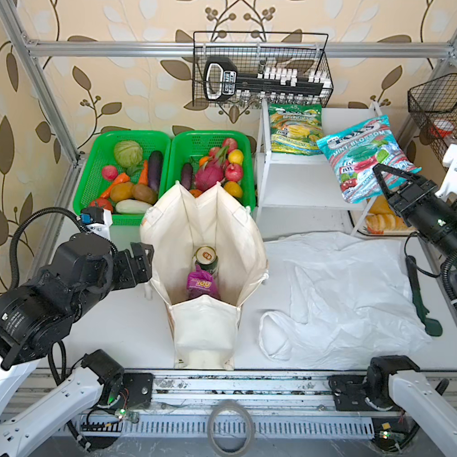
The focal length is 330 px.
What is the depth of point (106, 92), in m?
1.07
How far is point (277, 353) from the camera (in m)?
0.80
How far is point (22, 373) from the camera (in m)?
0.40
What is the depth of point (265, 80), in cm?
84.2
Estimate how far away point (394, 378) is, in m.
0.63
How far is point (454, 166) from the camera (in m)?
0.51
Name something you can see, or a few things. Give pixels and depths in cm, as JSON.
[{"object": "purple snack bag", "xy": [199, 282], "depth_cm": 78.3}, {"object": "small purple eggplant", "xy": [187, 170], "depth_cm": 114.3}, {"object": "green cabbage", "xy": [128, 153], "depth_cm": 113.0}, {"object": "roll of clear tape", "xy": [235, 405], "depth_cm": 75.3}, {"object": "yellow lemon", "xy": [235, 156], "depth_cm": 111.4}, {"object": "red apple", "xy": [234, 172], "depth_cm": 108.4}]
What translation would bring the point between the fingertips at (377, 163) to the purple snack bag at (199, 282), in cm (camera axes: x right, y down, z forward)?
-31.8, 26.3, 20.3
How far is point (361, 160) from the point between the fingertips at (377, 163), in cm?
2.7
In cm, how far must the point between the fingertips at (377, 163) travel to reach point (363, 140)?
5.8
